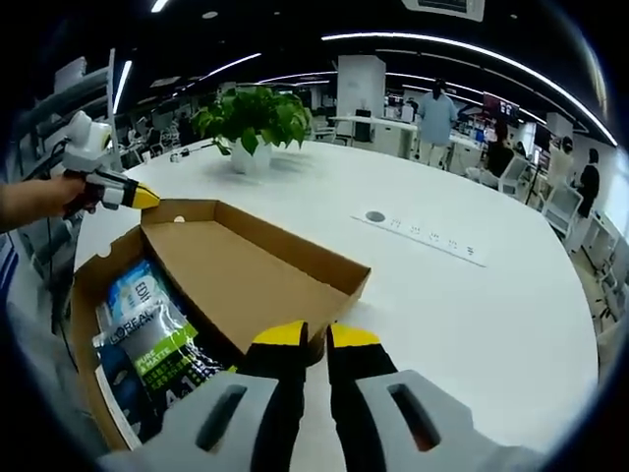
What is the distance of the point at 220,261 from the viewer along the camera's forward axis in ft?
0.743

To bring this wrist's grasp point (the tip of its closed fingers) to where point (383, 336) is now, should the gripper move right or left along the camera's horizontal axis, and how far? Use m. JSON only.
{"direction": "right", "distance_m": 0.066}

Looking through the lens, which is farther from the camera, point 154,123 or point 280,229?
point 154,123

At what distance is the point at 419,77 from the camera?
409.6 cm

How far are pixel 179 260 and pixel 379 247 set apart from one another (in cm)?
29.6

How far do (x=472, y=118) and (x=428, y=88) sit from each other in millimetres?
1578

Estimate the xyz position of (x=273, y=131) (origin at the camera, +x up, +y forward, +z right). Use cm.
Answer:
(29.1, 53.8, -12.1)

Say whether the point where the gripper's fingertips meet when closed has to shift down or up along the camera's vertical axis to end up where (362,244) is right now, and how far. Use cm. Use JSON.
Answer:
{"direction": "up", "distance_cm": 3.5}

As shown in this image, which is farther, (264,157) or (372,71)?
(372,71)

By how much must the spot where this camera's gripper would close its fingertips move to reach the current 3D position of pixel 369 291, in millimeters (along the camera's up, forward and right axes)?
(-23, 134, 60)

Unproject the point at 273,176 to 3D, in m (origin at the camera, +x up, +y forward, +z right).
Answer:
(0.169, 0.605, -0.127)

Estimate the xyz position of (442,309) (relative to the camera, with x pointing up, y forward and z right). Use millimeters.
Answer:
(-104, 228, 171)

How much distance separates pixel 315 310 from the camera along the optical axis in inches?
7.80

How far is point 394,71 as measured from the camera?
434.3cm

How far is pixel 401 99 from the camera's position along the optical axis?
477.1 cm

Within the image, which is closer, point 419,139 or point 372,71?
point 419,139

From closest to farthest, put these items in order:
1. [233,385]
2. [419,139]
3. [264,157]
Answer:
[233,385] < [264,157] < [419,139]

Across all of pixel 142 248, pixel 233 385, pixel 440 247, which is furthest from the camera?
pixel 440 247

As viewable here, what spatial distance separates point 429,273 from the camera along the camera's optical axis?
0.282m

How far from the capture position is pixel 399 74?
433.5cm

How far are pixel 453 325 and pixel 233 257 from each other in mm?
300

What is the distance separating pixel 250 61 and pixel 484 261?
21.093ft

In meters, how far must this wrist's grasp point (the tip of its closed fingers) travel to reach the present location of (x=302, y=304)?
0.079

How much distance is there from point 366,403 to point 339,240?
0.310m

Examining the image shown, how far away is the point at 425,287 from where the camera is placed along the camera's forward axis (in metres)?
0.261

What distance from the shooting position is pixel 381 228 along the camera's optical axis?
15.03 inches

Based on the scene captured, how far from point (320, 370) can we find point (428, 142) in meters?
2.661
